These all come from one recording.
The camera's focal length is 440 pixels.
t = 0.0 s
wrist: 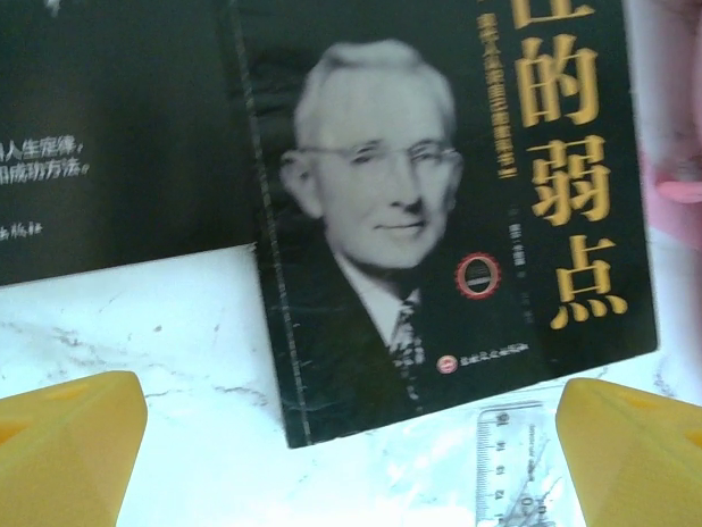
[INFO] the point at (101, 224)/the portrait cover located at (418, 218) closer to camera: The point at (101, 224).
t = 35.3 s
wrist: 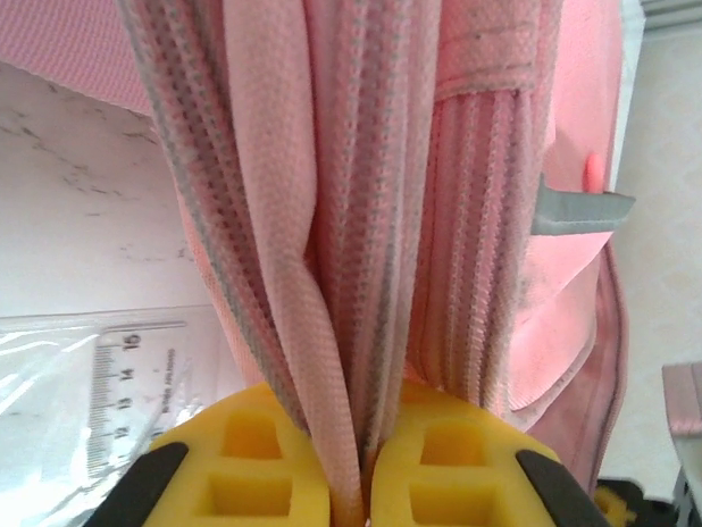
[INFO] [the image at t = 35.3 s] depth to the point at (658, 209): 574 millimetres.
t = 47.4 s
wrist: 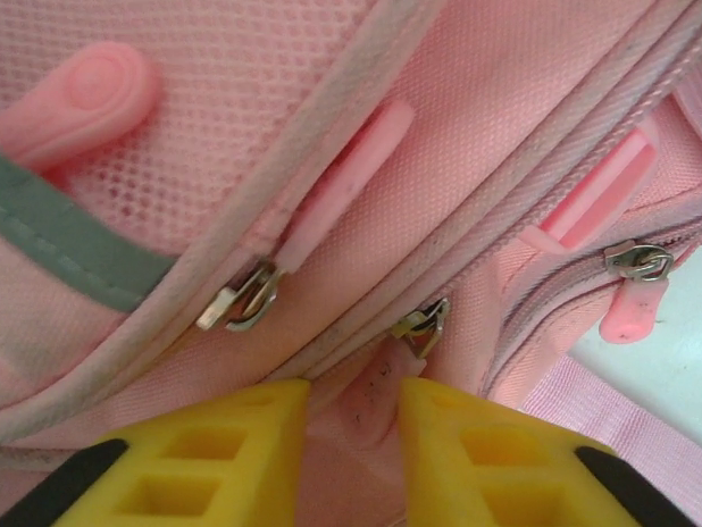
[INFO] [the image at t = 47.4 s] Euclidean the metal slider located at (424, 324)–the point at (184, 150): 56 millimetres.
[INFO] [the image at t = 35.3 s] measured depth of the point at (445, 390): 79 millimetres.
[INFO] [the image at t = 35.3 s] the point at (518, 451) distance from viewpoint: 62 millimetres.
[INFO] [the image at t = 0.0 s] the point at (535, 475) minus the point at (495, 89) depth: 29 millimetres.
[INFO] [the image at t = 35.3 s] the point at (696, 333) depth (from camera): 543 millimetres.
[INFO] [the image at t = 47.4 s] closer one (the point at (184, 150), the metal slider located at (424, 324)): The point at (184, 150).
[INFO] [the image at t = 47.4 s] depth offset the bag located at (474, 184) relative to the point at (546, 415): -90 millimetres.
